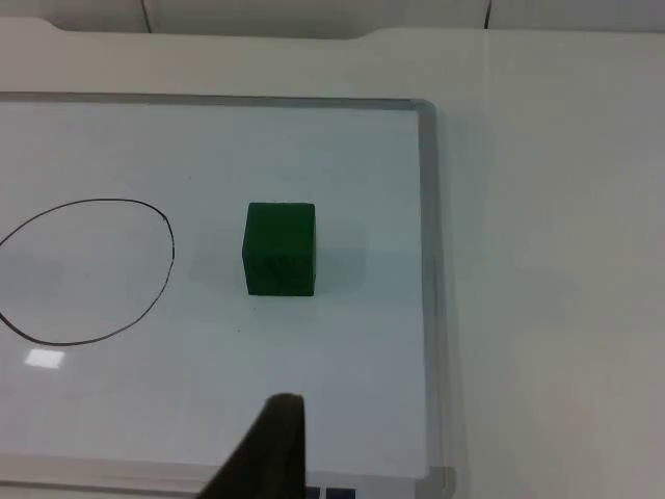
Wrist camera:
closest between the spot at (68, 318) and the spot at (152, 167) - The spot at (68, 318)
spatial distance the spot at (152, 167) to the spot at (97, 192) - 52 millimeters
sensor-to-spot at (97, 192) distance - 554 millimeters
the spot at (241, 236) camera range - 515 millimeters
the spot at (364, 251) distance from lens - 501 millimeters
the spot at (178, 441) camera range - 403 millimeters
the spot at (275, 289) depth value - 466 millimeters
